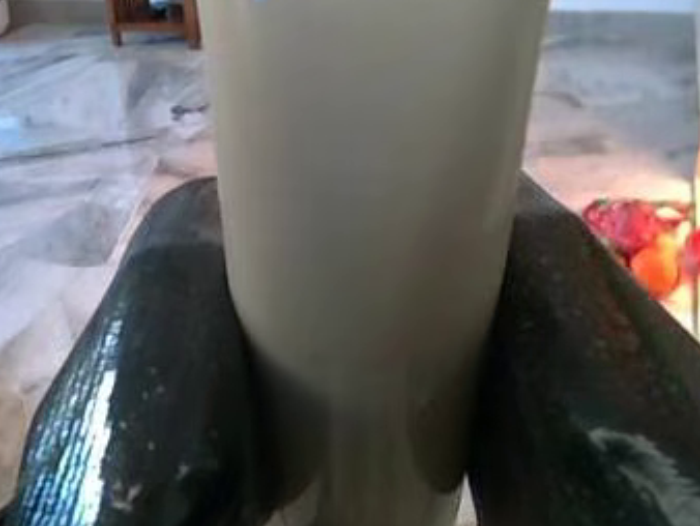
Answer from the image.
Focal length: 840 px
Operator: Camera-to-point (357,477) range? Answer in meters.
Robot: 0.07 m
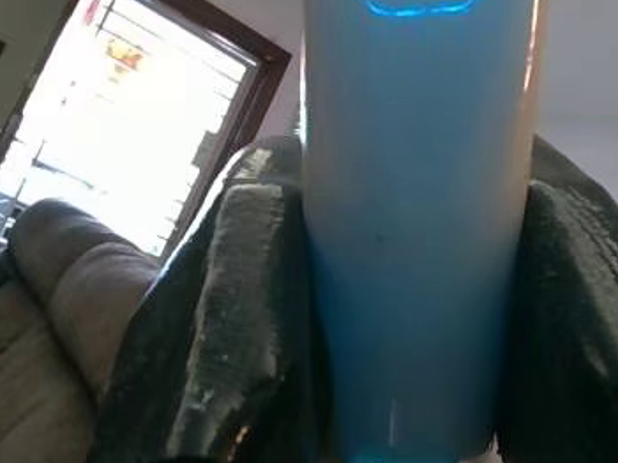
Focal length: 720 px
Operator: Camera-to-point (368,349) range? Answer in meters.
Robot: 0.07 m
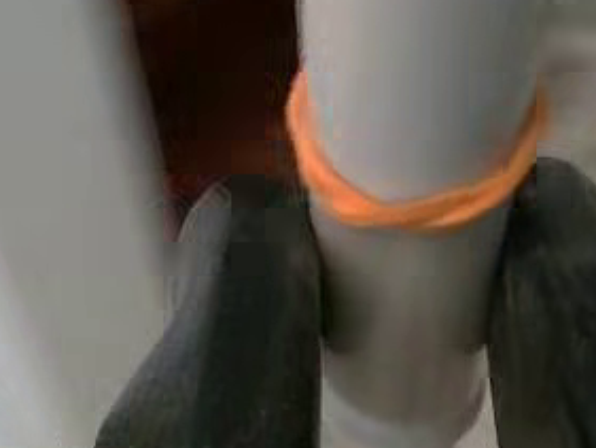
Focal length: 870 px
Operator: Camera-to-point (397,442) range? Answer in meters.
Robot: 0.10 m
